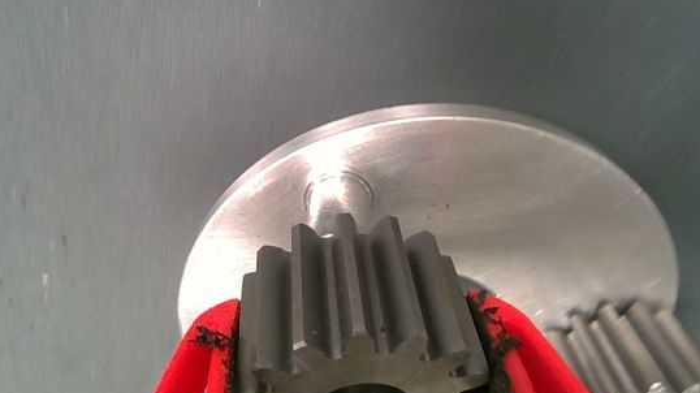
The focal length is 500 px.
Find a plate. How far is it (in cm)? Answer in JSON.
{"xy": [515, 197], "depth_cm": 12.2}
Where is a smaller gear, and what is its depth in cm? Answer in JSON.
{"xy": [351, 338], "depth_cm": 7.3}
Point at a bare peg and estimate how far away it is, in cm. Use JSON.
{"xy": [336, 191], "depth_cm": 11.8}
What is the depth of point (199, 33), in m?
0.11
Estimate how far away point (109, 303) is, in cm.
15.3
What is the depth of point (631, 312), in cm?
13.8
